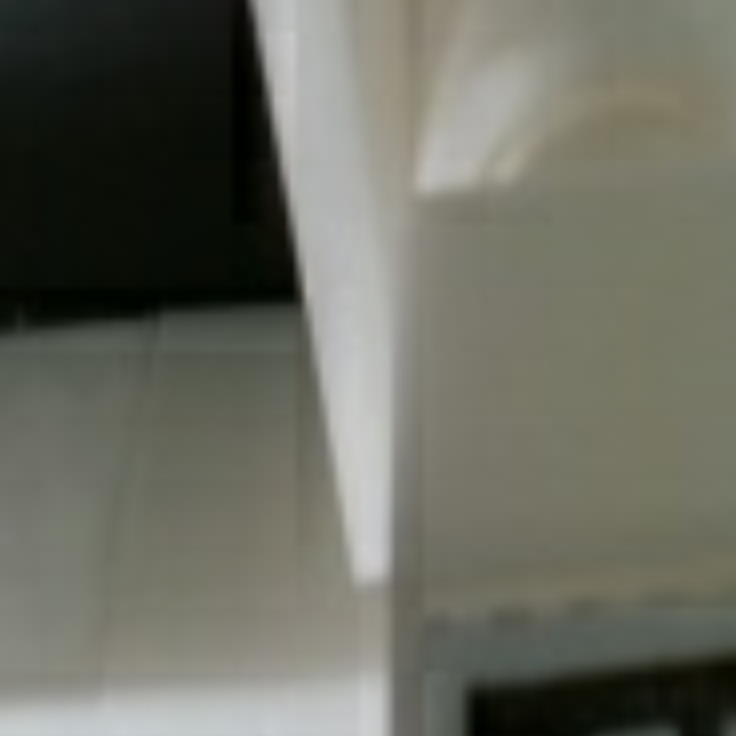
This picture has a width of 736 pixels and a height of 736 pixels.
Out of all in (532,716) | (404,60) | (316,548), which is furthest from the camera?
(316,548)

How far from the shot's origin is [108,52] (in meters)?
0.139

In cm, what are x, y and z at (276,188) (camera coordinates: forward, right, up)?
(14.6, -1.0, 1.2)

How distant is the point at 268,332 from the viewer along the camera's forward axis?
6.07 inches

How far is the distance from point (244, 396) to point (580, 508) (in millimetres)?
75

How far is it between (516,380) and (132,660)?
68mm

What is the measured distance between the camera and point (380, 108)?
0.348ft

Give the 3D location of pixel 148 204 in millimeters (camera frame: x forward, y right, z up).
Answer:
(149, -25, 11)

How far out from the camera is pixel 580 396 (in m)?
0.085

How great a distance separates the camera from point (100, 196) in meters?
0.150

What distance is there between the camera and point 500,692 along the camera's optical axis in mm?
78

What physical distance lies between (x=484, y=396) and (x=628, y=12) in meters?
0.025

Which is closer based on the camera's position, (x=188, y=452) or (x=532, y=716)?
(x=532, y=716)

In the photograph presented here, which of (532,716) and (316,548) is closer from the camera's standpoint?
(532,716)

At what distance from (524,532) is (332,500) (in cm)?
6.4

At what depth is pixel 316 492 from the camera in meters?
0.145

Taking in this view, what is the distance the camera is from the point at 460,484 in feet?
0.277

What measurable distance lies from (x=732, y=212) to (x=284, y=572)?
67 millimetres

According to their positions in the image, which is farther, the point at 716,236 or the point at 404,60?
the point at 404,60

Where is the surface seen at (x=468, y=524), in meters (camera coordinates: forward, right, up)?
(0.083, 0.007, -0.006)

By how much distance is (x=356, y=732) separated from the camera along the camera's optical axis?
0.140 metres

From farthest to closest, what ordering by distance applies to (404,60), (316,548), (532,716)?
(316,548), (404,60), (532,716)
